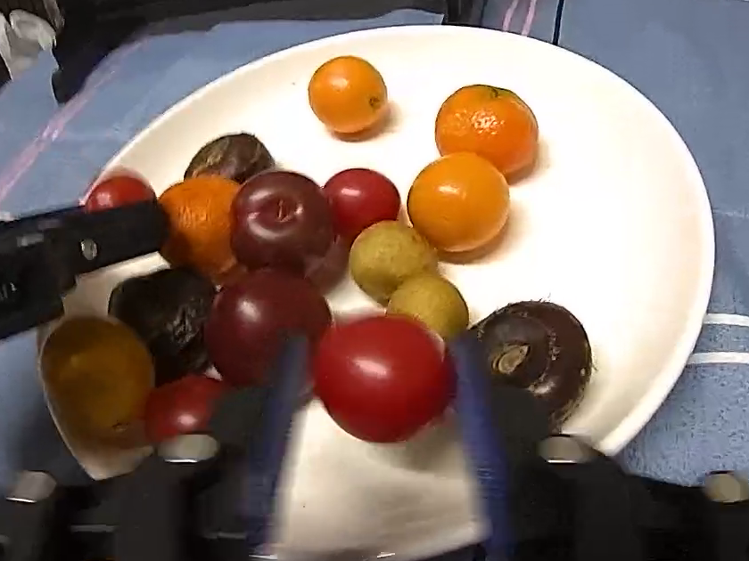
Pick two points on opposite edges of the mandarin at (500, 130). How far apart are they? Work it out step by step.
Actual size ~ 4.2 cm
Edges: (440, 109), (537, 144)
Size in pixels = sqrt((537 - 440)**2 + (144 - 109)**2) = 103 px
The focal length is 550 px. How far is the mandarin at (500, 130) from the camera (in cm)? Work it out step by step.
Depth = focal length * actual size / size in pixels = 550 * 4.2 / 103 = 22.4 cm
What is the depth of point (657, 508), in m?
0.07
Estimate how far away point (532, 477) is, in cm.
7.6
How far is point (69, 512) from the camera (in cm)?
6.5
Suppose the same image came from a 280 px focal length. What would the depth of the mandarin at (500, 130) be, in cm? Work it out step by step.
Depth = focal length * actual size / size in pixels = 280 * 4.2 / 103 = 11.4 cm
